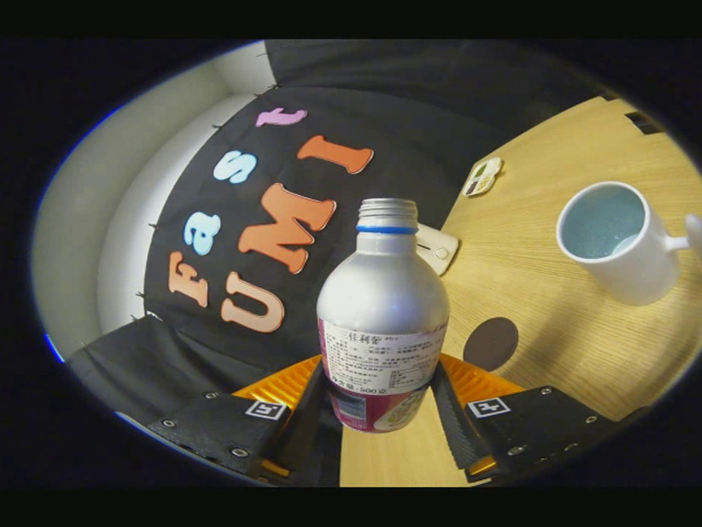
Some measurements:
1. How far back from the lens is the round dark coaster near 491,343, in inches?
Roughly 12.4in.
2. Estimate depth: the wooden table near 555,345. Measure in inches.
8.2in, roughly.
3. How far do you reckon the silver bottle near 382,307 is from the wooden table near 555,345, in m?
Around 0.257m.
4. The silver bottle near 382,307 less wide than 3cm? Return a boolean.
false
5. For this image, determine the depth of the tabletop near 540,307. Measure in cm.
25.6cm, roughly.
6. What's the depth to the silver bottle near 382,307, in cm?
Roughly 9.3cm from the viewpoint.
